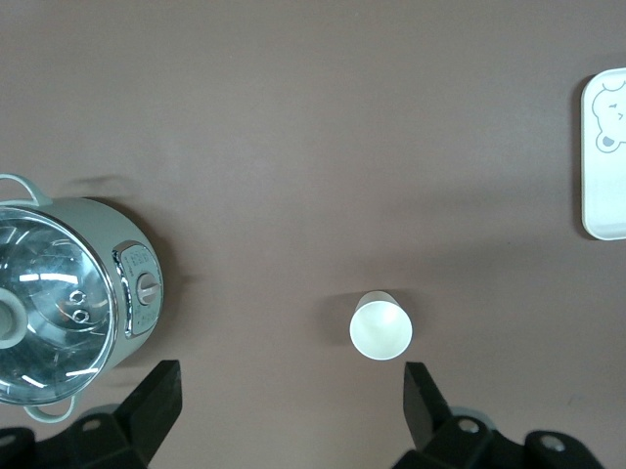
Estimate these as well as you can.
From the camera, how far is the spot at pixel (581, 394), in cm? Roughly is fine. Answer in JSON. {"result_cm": 55}
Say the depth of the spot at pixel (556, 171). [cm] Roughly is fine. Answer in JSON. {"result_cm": 51}
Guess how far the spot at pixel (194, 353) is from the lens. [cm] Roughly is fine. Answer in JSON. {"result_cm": 58}
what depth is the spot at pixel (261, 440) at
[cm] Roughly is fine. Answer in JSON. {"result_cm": 60}
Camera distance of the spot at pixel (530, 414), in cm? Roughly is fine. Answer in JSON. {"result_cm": 56}
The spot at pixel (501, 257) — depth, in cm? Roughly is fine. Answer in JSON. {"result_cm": 53}
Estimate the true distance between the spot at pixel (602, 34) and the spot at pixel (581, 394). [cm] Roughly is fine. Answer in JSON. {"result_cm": 50}
